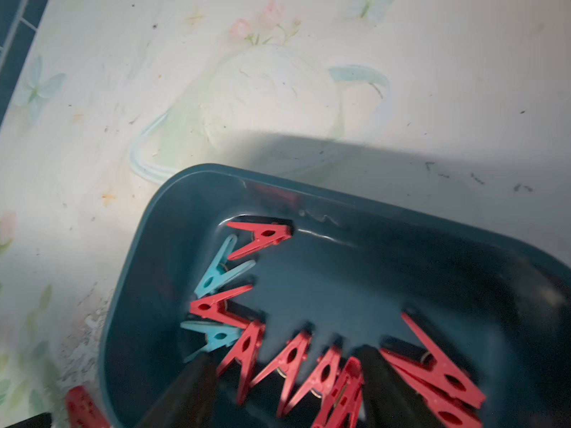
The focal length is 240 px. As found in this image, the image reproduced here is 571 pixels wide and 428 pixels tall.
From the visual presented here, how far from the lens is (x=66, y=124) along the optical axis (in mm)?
328

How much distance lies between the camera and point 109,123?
0.987 ft

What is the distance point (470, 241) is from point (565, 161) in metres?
0.11

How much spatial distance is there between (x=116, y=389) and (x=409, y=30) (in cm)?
33.2

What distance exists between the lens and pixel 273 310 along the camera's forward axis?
18.9cm

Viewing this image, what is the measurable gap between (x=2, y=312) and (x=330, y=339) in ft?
1.33

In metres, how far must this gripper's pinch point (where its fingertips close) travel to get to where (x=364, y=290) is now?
0.10

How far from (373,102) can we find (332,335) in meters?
0.18

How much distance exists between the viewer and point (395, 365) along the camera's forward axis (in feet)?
0.50

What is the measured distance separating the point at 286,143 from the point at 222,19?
173 millimetres

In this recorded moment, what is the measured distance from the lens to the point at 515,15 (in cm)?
18.4

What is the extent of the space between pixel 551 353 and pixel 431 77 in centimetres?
18.1

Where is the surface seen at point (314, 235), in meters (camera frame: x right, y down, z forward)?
(0.023, 0.016, 0.191)

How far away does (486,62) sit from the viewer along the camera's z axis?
184 millimetres

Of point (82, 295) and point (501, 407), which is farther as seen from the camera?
point (82, 295)

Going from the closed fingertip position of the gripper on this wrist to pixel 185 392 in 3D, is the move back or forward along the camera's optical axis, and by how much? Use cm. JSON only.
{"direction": "back", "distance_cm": 2.2}

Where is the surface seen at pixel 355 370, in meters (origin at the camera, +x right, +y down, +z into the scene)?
(0.047, 0.098, 0.159)

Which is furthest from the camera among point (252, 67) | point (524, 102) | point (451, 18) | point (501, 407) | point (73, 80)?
point (73, 80)

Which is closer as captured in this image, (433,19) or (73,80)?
(433,19)

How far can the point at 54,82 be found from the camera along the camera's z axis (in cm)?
35.6

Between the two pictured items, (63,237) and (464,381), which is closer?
(464,381)

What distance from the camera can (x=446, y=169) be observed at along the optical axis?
0.580 ft

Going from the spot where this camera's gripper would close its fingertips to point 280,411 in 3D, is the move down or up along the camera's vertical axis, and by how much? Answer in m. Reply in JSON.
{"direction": "down", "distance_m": 0.077}

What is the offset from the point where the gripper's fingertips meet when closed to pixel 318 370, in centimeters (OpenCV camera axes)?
(2.3, 4.6, 6.8)

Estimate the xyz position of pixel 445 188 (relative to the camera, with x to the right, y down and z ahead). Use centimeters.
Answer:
(11.4, -1.7, 17.4)

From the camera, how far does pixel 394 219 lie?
12.0cm

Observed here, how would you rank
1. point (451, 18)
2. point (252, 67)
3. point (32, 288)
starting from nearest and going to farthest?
point (451, 18) < point (252, 67) < point (32, 288)
